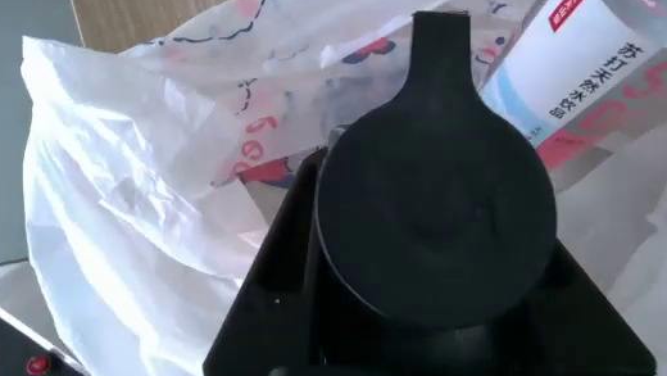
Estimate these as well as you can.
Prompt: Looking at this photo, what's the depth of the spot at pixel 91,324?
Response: ~16.1 centimetres.

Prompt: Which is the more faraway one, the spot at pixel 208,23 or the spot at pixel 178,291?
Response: The spot at pixel 208,23.

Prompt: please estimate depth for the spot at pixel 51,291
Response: ~16.4 centimetres.

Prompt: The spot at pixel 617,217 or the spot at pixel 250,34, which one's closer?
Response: The spot at pixel 250,34.

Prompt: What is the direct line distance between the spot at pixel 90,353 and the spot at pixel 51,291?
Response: ~2.8 centimetres.

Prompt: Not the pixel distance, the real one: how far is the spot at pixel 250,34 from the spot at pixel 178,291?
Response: ~12.3 centimetres.

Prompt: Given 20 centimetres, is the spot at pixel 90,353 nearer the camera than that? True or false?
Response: True.

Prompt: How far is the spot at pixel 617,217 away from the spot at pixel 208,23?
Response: ~25.5 centimetres.

